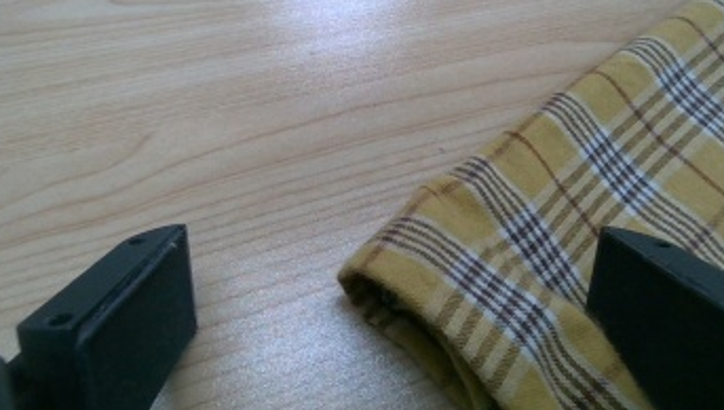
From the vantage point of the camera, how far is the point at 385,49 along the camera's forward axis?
14.4cm

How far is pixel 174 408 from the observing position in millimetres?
90

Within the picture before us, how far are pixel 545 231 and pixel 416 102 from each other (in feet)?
0.179

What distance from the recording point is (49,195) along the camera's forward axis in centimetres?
11.4

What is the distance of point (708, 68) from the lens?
0.138 meters

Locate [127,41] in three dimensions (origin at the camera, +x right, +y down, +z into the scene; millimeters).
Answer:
(-74, -51, 143)

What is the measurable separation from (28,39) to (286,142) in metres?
0.093

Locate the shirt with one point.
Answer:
(579, 231)

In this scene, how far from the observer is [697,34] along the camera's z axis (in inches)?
5.63

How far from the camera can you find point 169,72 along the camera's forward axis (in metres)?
0.136

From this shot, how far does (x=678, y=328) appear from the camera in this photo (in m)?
0.069

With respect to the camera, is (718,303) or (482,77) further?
(482,77)

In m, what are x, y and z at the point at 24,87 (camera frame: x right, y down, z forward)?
(-0.099, -0.034, 0.132)

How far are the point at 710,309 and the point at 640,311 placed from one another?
1.4 centimetres

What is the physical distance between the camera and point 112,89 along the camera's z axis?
0.132 metres

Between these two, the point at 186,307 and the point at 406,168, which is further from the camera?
the point at 406,168

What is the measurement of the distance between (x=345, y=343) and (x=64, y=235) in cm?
7.3

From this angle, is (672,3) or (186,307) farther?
(672,3)
